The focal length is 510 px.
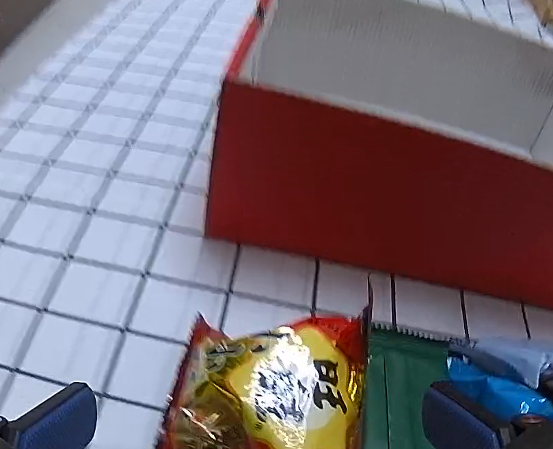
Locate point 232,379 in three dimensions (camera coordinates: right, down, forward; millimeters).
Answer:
(-15, 54, 171)

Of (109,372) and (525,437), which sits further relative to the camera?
(109,372)

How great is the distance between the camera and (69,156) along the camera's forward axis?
335 mm

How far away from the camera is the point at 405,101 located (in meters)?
0.441

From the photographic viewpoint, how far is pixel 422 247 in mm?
284

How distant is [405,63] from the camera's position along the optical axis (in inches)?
16.44

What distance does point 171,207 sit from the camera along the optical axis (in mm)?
315

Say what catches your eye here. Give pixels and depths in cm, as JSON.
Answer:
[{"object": "blue packet", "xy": [499, 391], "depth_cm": 19.9}, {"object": "green packet", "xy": [402, 411], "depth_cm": 20.7}, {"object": "red box", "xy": [430, 213], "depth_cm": 26.4}, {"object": "dark grid", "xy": [47, 191], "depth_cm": 30.6}]

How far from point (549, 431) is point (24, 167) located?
0.336 meters

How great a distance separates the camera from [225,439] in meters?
0.170

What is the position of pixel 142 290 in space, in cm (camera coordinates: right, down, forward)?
(-7.2, 3.5, 26.6)

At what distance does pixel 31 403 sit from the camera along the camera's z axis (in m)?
0.207

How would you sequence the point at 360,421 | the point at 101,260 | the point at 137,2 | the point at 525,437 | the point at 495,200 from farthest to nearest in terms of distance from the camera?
1. the point at 137,2
2. the point at 101,260
3. the point at 495,200
4. the point at 360,421
5. the point at 525,437

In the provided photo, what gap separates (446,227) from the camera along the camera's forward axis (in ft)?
0.885

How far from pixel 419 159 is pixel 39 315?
20.6cm

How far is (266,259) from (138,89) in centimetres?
20.7

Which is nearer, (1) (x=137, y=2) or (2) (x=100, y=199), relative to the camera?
(2) (x=100, y=199)

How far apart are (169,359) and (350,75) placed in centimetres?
29.8
